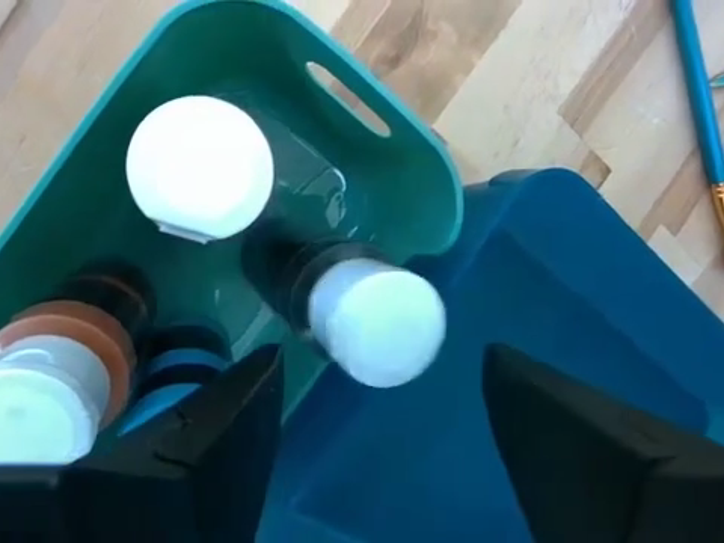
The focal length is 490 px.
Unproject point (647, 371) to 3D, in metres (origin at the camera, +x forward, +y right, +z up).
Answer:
(0.276, 0.159, -0.056)

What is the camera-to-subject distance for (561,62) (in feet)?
0.73

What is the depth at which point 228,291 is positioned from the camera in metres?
0.19

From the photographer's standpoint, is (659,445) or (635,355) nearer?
(659,445)

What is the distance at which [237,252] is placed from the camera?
19.2 centimetres

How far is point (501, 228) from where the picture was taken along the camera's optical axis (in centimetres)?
22.8

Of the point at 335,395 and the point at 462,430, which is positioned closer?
the point at 335,395

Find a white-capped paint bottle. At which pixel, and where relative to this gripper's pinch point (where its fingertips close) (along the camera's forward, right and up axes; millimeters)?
[373, 320], offset (-6, -3, 10)

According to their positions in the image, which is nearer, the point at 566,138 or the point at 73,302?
the point at 73,302

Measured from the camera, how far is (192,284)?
0.19 m

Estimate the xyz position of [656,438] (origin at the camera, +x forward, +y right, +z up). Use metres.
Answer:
(0.066, 0.039, -0.022)

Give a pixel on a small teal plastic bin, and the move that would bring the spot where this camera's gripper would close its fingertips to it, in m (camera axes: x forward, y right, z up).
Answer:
(392, 180), offset (0.070, 0.006, 0.053)

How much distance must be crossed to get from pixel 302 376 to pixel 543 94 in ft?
0.54

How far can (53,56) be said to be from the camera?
0.532ft

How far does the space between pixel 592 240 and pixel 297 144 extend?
119 millimetres

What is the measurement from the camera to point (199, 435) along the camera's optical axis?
6.4 cm

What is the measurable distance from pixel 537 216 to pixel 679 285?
56 mm

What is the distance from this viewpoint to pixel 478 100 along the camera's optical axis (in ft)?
0.70

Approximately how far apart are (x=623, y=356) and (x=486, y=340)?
0.09m
